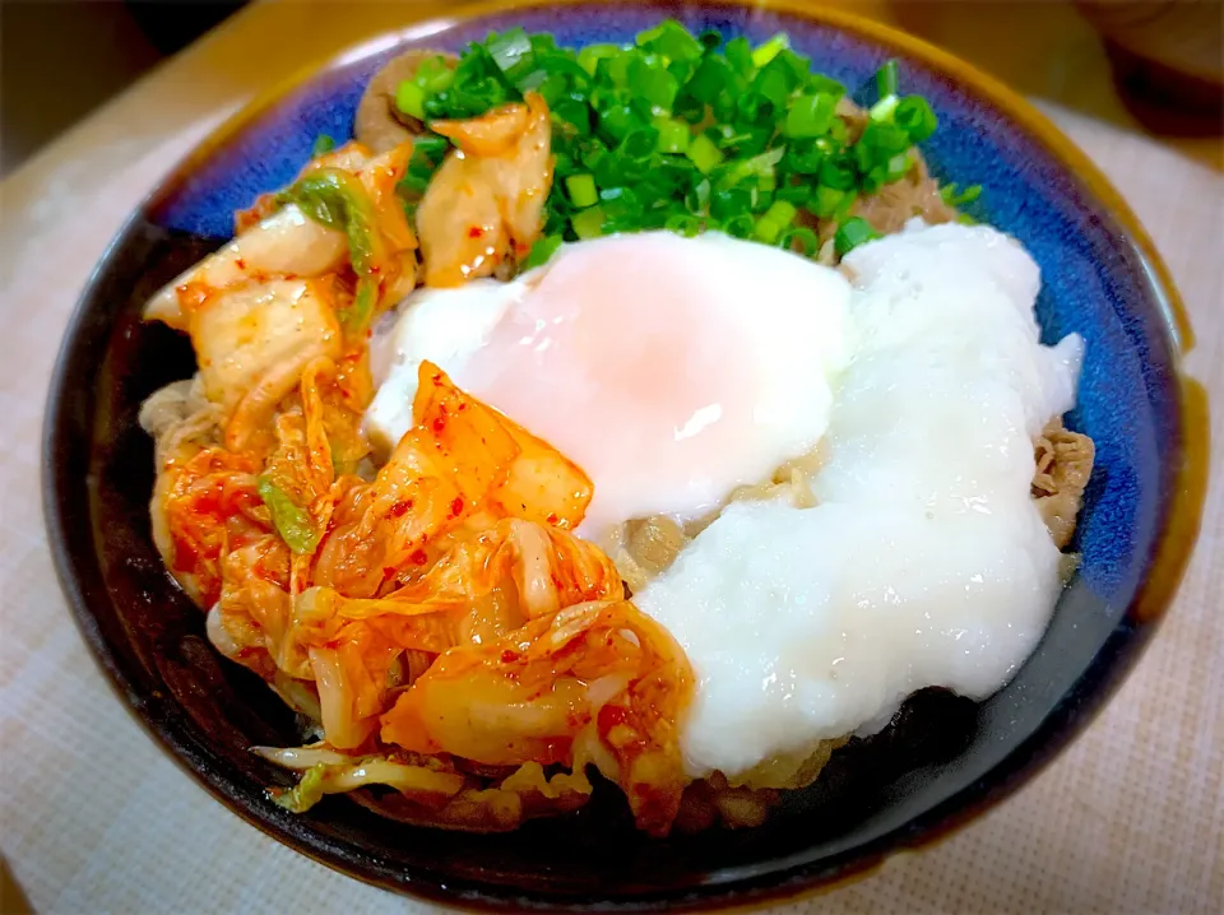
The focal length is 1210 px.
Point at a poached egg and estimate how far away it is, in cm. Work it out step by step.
Position in the image: (638, 362)
Edge pixels: (374, 362), (840, 366)
Span in pixels = √((840 - 374)² + (366 - 362)²) = 466 px
True span ≈ 7.8 cm
Depth = focal length · true span / span in pixels = 1210 · 7.8 / 466 = 20.3 cm
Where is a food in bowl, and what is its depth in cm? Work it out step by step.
Position in the image: (613, 436)
Edge pixels: (154, 493), (1072, 379)
Span in pixels = √((1072 - 154)² + (493 - 379)²) = 925 px
True span ≈ 14.8 cm
Depth = focal length · true span / span in pixels = 1210 · 14.8 / 925 = 19.4 cm
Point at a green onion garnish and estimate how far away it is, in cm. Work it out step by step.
Position in the image: (678, 134)
Edge pixels: (395, 100), (912, 157)
Span in pixels = √((912 - 395)² + (157 - 100)²) = 520 px
True span ≈ 9.5 cm
Depth = focal length · true span / span in pixels = 1210 · 9.5 / 520 = 22.1 cm
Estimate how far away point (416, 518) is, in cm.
17.6
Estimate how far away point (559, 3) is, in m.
0.24
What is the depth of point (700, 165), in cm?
22.1
